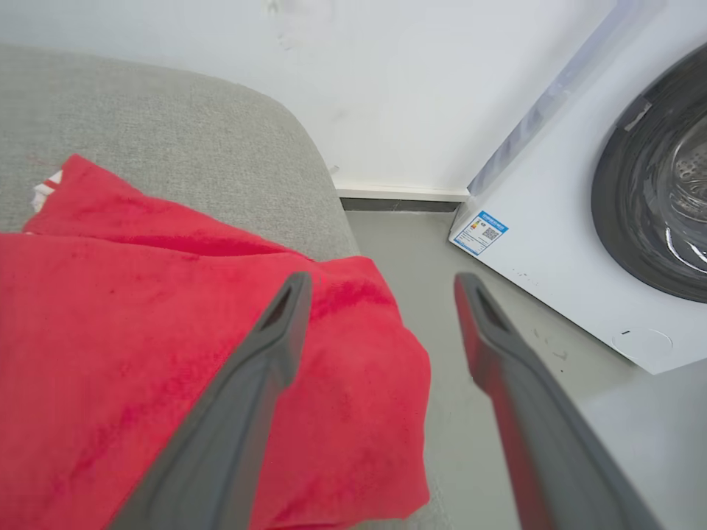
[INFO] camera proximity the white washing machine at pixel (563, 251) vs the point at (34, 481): point at (34, 481)
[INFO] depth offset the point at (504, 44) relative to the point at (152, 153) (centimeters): 31.0
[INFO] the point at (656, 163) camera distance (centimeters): 54.6
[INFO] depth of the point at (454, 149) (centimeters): 72.3
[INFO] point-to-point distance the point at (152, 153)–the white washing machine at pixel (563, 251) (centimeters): 77.0
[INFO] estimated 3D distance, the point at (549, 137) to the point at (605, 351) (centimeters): 59.2
